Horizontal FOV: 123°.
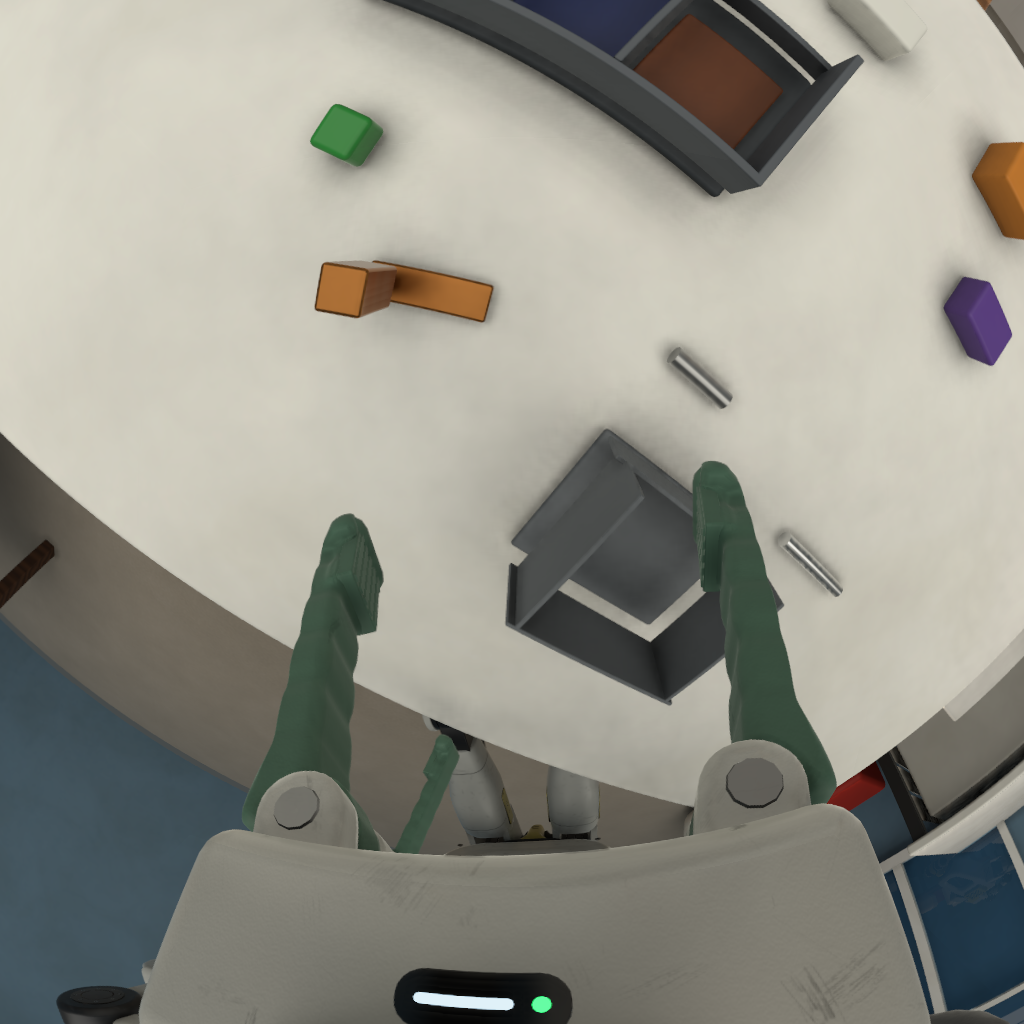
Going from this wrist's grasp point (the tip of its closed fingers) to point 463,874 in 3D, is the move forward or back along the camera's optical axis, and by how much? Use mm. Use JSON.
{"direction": "back", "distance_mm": 130}

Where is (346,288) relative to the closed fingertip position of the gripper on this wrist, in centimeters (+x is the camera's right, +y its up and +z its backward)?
(-7.5, 9.7, 0.3)

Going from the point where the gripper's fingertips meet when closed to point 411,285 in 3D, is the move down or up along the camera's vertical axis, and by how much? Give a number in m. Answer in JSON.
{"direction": "up", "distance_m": 0.128}

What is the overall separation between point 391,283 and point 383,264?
0.012 meters

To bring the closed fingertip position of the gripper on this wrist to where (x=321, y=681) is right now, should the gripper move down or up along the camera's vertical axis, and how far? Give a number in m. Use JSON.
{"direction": "down", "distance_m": 0.036}

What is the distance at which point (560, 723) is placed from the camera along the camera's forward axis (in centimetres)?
42.3

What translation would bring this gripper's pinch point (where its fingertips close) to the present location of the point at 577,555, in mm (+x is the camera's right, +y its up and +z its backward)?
(25, -16, -53)

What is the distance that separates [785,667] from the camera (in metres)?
0.080

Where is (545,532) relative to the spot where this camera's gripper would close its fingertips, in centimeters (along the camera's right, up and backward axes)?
(1.5, -0.8, -13.2)

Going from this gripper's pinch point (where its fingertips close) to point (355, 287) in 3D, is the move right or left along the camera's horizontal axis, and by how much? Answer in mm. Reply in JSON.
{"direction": "left", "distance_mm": 71}

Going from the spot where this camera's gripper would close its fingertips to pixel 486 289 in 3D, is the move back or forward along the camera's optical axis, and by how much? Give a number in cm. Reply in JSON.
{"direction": "forward", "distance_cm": 5.9}

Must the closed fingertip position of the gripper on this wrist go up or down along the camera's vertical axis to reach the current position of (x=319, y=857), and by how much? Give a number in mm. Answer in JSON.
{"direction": "down", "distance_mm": 42}

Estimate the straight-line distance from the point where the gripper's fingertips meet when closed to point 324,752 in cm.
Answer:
11.1

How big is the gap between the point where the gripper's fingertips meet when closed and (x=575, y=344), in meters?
0.130

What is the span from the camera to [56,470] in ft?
0.994

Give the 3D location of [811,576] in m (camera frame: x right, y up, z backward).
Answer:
(0.242, -0.052, -0.331)

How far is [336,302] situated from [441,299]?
77mm

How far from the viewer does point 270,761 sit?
8.0cm

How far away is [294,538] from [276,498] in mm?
34

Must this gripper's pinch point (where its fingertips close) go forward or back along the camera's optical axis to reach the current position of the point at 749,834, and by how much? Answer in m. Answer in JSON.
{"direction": "back", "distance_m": 0.133}
